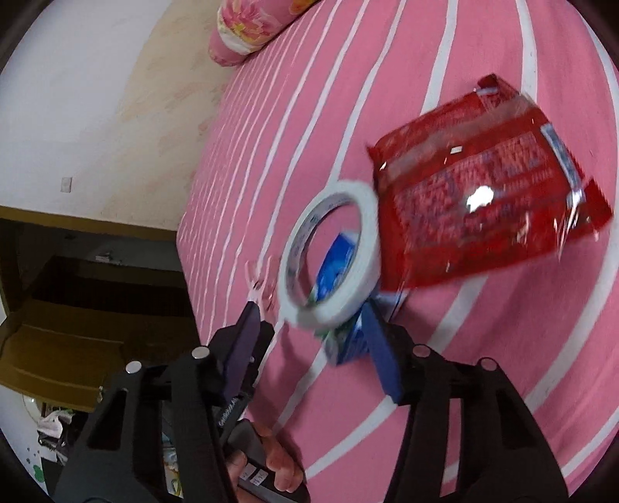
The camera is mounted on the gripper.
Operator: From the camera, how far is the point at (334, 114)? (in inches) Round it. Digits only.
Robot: 8
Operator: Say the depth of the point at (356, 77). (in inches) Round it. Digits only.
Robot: 7
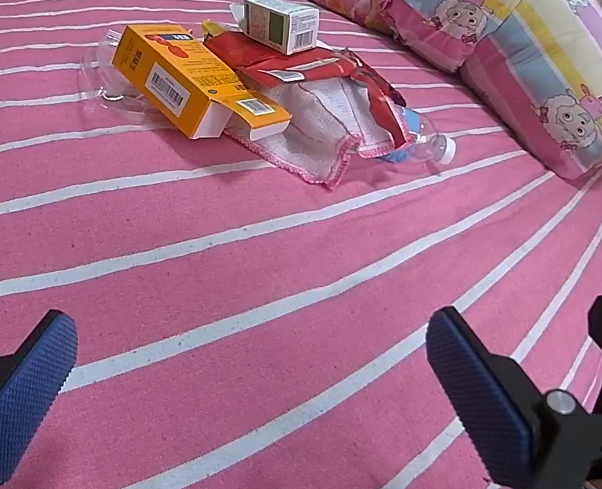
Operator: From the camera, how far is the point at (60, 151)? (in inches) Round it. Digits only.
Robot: 11
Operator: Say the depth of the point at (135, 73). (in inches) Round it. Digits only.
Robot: 13
